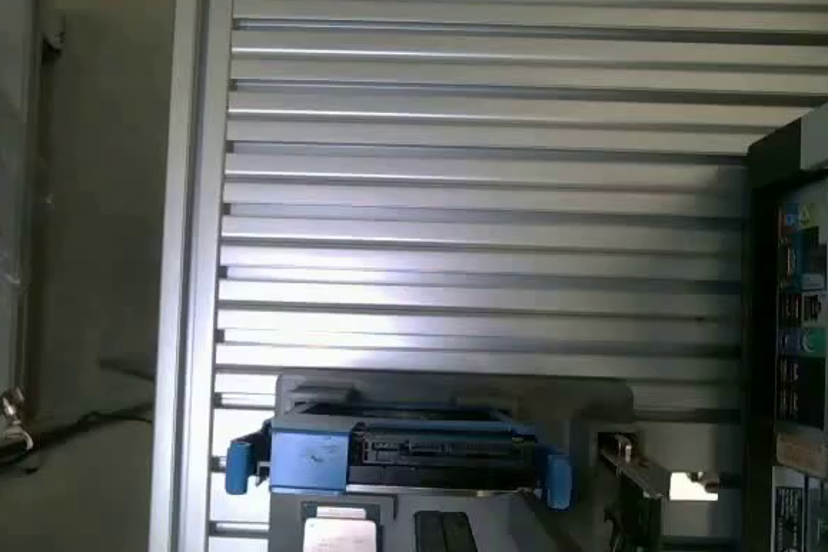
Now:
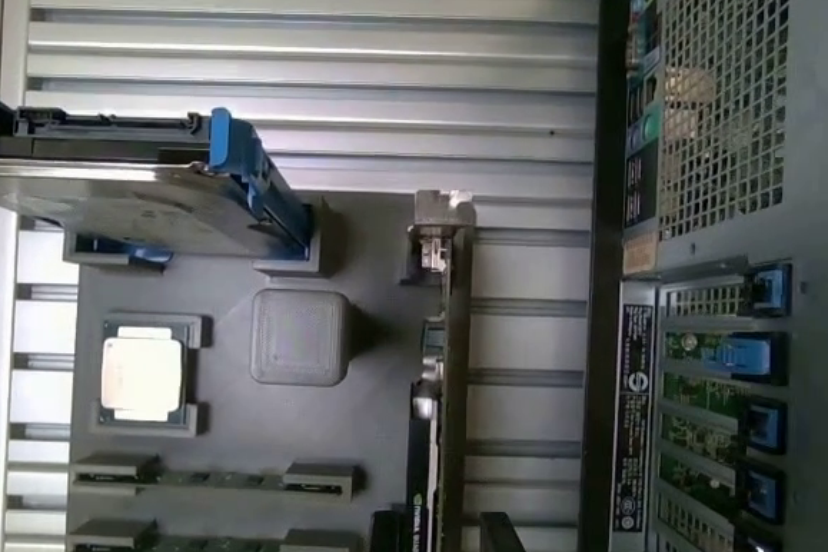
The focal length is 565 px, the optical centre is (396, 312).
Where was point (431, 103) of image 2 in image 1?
[589, 292]
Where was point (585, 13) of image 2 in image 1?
[728, 208]
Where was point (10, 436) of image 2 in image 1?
out of view
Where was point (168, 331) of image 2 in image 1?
[362, 511]
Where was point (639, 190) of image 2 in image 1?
[797, 391]
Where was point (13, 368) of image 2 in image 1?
[209, 534]
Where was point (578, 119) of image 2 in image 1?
[723, 306]
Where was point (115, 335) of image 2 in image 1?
[314, 515]
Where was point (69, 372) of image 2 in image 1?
[264, 539]
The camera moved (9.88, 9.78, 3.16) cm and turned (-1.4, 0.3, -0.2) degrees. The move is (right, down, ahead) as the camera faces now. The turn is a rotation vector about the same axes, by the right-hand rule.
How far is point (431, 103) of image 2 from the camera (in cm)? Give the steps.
In image 1: (589, 292)
Lens distortion: small
Corrected for the turn = (589, 292) rotated by (1.4, -0.3, 0.2) degrees = (586, 279)
Parallax in y = 279 − 103 = 176 px
Pixels from centre = 279 − 312 = -33 px
Depth = (focal length × move down − pixels from centre × move ahead) / parallax = (565 × 9.78 − (-33) × 3.16) / 176 = (5525.7 − (-104.28)) / 176 = 5629.98 / 176 = 32.0 cm
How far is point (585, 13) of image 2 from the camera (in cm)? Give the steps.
In image 1: (728, 208)
Lens distortion: small
Corrected for the turn = (728, 208) rotated by (1.4, -0.3, 0.2) degrees = (726, 195)
Parallax in y = 195 − 13 = 182 px
Pixels from centre = 195 − 312 = -117 px
Depth = (focal length × move down − pixels from centre × move ahead) / parallax = (565 × 9.78 − (-117) × 3.16) / 182 = (5525.7 − (-369.72)) / 182 = 5895.42 / 182 = 32.4 cm
